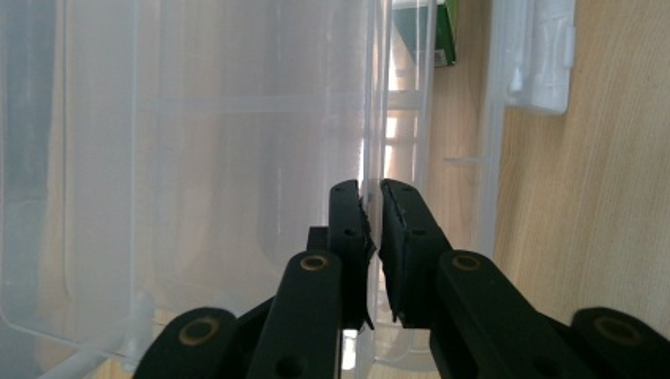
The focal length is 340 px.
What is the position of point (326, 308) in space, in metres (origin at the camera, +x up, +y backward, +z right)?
(-0.021, -0.061, -0.002)

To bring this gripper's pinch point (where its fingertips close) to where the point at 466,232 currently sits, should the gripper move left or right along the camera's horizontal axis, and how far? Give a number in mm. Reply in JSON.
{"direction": "right", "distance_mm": 83}

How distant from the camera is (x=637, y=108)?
203 mm

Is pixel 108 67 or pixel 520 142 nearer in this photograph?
pixel 520 142

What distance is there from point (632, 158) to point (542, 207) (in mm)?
56

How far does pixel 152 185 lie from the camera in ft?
0.837

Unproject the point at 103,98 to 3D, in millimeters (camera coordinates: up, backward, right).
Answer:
(71, -269, -184)

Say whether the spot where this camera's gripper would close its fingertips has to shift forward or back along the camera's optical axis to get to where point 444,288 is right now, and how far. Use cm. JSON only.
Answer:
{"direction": "back", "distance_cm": 4.3}

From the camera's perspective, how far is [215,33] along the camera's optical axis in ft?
0.738

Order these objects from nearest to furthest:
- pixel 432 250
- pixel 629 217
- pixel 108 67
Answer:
1. pixel 432 250
2. pixel 629 217
3. pixel 108 67

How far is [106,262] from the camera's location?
0.287 meters

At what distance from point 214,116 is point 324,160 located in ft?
0.282

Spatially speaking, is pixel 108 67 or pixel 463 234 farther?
pixel 108 67

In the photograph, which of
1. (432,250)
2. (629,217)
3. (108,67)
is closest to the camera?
(432,250)

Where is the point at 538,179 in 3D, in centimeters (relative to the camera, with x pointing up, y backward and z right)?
(0.6, -22.4, 13.3)

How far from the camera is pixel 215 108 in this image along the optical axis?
22.8 centimetres

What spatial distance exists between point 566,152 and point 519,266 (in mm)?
80

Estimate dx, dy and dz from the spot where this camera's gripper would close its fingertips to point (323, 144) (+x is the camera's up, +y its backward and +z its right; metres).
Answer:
(0.033, -0.087, -0.017)

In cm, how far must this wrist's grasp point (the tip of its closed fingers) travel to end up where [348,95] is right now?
9.9

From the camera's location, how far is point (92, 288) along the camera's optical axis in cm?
29.7

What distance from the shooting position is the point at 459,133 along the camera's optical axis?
24.1 cm

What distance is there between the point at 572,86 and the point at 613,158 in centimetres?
5.1

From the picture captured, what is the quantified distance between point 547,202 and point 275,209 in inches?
6.96

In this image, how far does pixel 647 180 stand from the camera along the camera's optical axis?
20.3cm

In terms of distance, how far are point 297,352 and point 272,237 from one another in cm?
17.6

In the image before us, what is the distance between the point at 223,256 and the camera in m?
0.239

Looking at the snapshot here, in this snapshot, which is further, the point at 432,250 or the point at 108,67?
the point at 108,67
